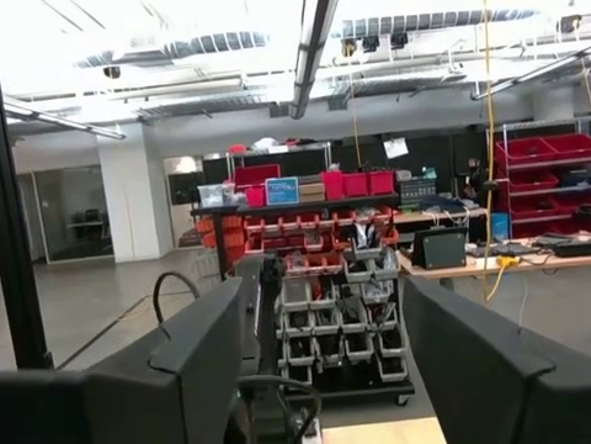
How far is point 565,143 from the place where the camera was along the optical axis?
5.114m

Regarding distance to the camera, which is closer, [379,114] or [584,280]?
[584,280]

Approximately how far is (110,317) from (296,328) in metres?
2.830

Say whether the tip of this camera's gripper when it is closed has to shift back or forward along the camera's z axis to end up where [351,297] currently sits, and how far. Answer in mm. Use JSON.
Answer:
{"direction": "forward", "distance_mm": 2329}

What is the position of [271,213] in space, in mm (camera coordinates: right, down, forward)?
(-144, -46, 2349)

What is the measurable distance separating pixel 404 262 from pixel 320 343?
2.381 feet

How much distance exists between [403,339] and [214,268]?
137.3 centimetres

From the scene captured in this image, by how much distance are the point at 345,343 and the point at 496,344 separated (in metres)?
2.391

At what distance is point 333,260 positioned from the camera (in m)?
2.367

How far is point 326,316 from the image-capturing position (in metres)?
2.384

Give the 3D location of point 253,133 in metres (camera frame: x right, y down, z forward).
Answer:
(-0.621, -1.271, 5.755)

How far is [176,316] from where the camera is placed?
0.253 feet

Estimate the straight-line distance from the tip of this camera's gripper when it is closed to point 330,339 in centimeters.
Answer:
236.4

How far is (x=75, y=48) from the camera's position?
3.801 m

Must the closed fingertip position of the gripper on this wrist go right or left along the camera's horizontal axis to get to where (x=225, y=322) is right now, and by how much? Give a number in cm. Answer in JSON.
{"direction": "left", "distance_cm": 2.1}

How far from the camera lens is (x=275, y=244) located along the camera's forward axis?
7.960 ft

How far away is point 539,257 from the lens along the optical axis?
236.6 centimetres

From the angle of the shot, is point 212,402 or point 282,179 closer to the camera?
point 212,402

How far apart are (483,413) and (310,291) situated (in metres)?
2.339

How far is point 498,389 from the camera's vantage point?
6.6cm

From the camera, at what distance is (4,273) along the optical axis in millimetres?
586

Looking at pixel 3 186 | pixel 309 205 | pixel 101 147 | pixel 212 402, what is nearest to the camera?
pixel 212 402

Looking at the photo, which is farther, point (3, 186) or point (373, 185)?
point (373, 185)

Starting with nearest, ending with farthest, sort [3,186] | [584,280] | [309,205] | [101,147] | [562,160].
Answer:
[3,186] → [309,205] → [584,280] → [562,160] → [101,147]

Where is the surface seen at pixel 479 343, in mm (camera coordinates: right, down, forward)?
(32, 21, 71)

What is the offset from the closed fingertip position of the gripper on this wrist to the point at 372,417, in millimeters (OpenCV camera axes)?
(427, 1089, 2145)

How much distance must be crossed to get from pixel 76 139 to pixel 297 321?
16.222 feet
